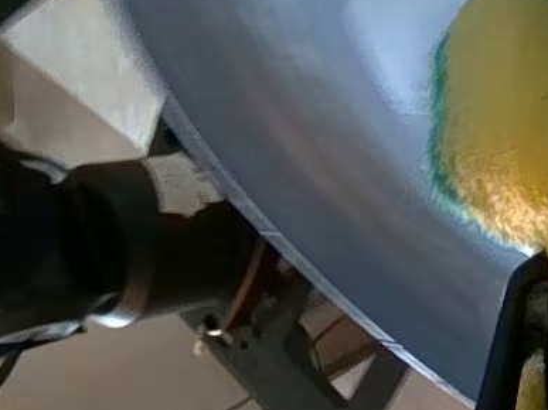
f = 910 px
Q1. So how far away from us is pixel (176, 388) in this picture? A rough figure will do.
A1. Close to 171 centimeters.

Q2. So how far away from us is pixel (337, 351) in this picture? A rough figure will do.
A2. Close to 50 centimeters.

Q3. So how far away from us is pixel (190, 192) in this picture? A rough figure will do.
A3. Close to 50 centimeters.

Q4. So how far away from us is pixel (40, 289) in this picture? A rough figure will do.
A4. Close to 44 centimeters.

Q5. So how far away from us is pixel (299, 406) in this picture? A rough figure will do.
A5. Close to 53 centimeters.

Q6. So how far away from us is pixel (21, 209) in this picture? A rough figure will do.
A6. Close to 45 centimeters.

